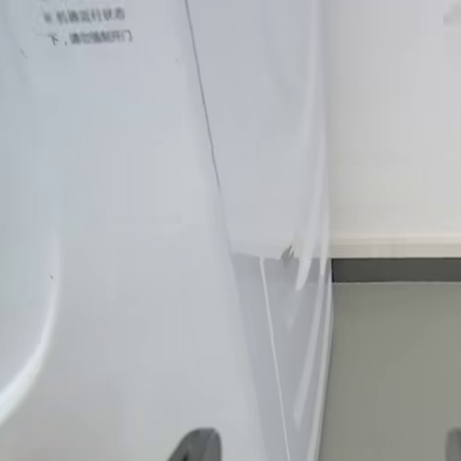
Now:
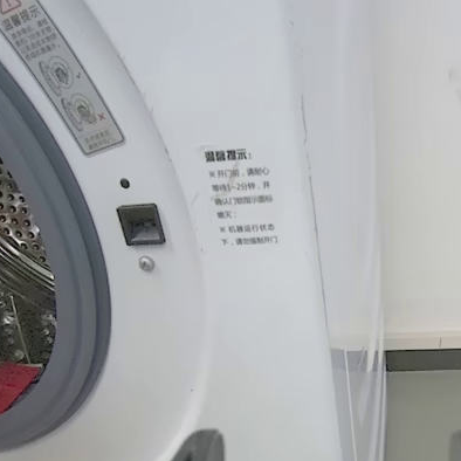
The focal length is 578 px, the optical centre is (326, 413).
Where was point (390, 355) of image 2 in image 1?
[335, 262]
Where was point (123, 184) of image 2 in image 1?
out of view
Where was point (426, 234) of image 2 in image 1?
[379, 120]
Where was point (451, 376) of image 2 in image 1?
[403, 288]
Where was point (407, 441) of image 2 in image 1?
[353, 358]
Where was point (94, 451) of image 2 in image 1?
out of view
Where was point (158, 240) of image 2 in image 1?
out of view
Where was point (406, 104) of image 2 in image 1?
out of view
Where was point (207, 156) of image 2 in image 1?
out of view
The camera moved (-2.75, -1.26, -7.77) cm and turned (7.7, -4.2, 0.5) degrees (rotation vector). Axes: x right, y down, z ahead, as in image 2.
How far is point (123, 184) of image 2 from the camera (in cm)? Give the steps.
Match in image 1: out of view, so can't triangulate
Depth: about 30.2 cm
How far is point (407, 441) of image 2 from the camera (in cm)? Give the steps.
Match in image 1: (353, 358)
Lens distortion: small
Without the rotation = (353, 358) rotated by (-7.7, 4.2, -0.5) degrees = (395, 435)
Disparity in x = 395 - 407 = -12 px
Pixels from centre = 395 - 326 = 69 px
Depth = (focal length * move right - pixels from centre * move ahead) / disparity = (578 * (-2.75) - 69 * (-7.77)) / (-12) = (-1589.5 - (-536.13)) / (-12) = -1053.37 / (-12) = 87.8 cm
